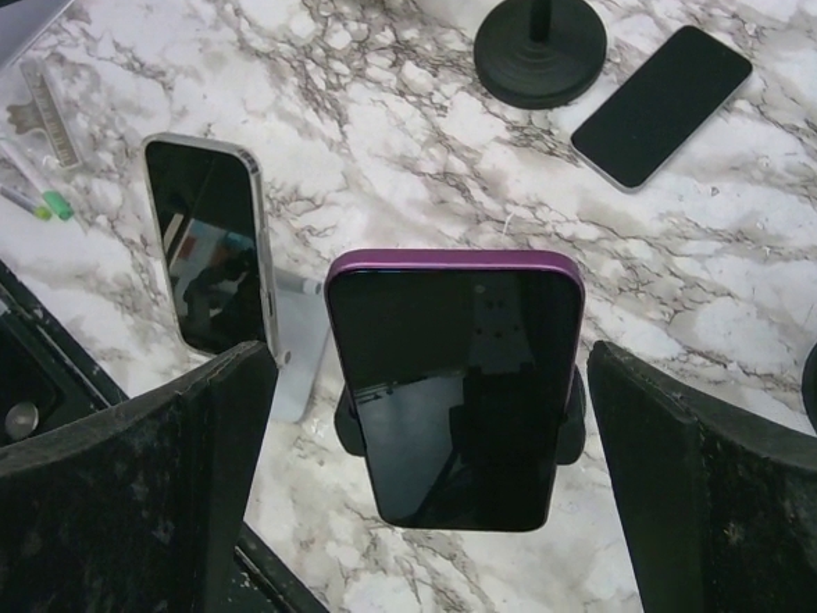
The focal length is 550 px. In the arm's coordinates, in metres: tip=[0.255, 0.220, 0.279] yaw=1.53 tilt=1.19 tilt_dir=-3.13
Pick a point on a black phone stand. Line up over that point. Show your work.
Black phone stand: at (573, 432)
Spot straight below the gripper: (435, 362)
Offset right in the picture ≈ 0.040 m
Offset up in the picture ≈ -0.019 m
Picture right, in the arm's axes = (cos(yaw), sin(yaw)) = (cos(1.53), sin(1.53)) = (0.041, 0.999)
Picture up, in the arm's axes = (-sin(yaw), cos(yaw)) = (-0.999, 0.041)
Move = offset right × picture right + offset up × picture up = 0.040 × (0.041, 0.999) + (-0.019) × (-0.999, 0.041) = (0.021, 0.039) m
Goal = tip + move = (0.255, 0.220) + (0.021, 0.039) = (0.276, 0.259) m
Distance to move = √(0.021² + 0.039²) = 0.044 m
Lined up already (within 0.02 m)? 0.044 ≥ 0.02, so no
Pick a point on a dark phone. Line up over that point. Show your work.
Dark phone: at (199, 185)
Spot straight below the gripper: (435, 362)
Offset right in the picture ≈ -0.152 m
Offset up in the picture ≈ 0.122 m
Picture right, in the arm's axes = (cos(yaw), sin(yaw)) = (cos(1.53), sin(1.53)) = (0.041, 0.999)
Picture up, in the arm's axes = (-sin(yaw), cos(yaw)) = (-0.999, 0.041)
Move = offset right × picture right + offset up × picture up = -0.152 × (0.041, 0.999) + 0.122 × (-0.999, 0.041) = (-0.128, -0.147) m
Goal = tip + move = (0.255, 0.220) + (-0.128, -0.147) = (0.127, 0.073) m
Distance to move = √((-0.128)² + (-0.147)²) = 0.195 m
Lined up already (within 0.02 m)? 0.195 ≥ 0.02, so no
